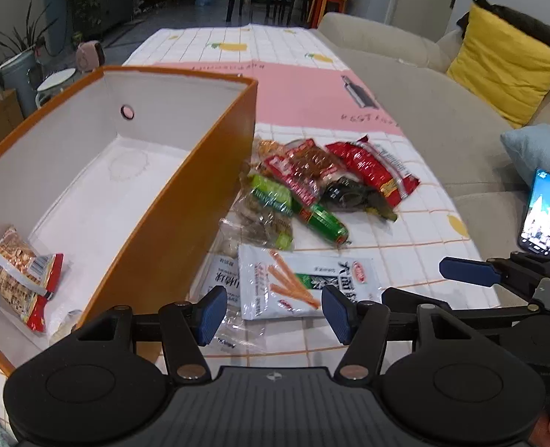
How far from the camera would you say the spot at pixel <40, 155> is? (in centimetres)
21.4 cm.
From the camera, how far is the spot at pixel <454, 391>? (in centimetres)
4.5 cm.
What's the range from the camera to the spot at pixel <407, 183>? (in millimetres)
331 mm.
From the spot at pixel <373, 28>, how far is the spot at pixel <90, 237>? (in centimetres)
117.4 cm.
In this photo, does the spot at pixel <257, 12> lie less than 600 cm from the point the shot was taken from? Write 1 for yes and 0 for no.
1
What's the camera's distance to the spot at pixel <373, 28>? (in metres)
0.863 m.
